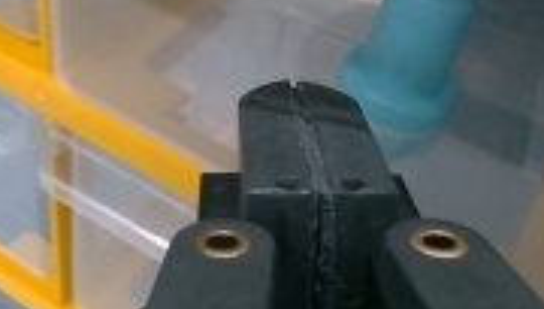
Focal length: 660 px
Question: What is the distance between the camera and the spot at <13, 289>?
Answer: approx. 218 millimetres

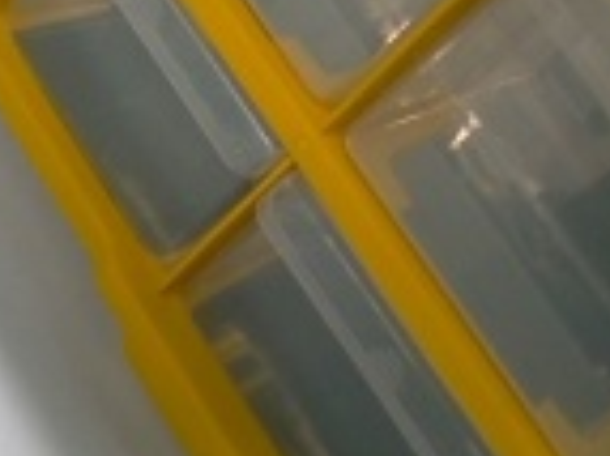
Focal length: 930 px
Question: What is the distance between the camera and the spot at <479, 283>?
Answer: approx. 232 millimetres

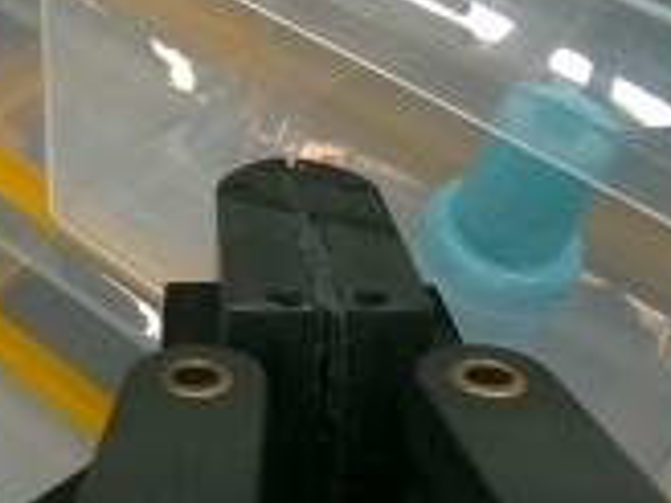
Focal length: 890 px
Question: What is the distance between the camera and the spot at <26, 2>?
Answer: approx. 227 millimetres

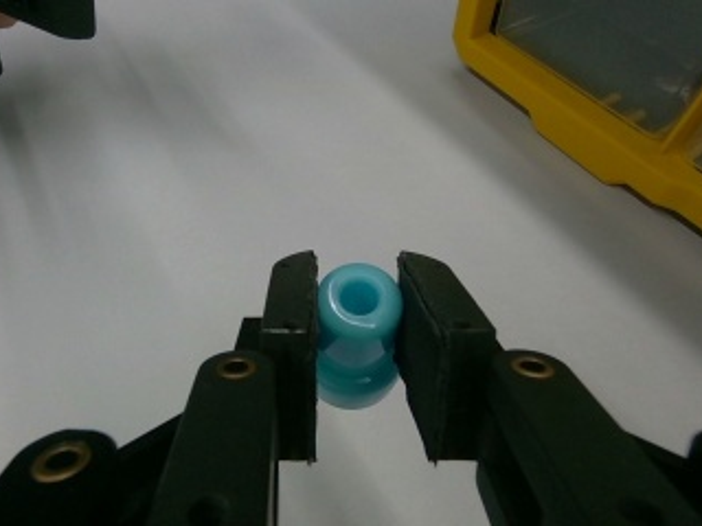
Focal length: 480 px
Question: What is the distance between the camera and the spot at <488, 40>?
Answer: approx. 278 millimetres

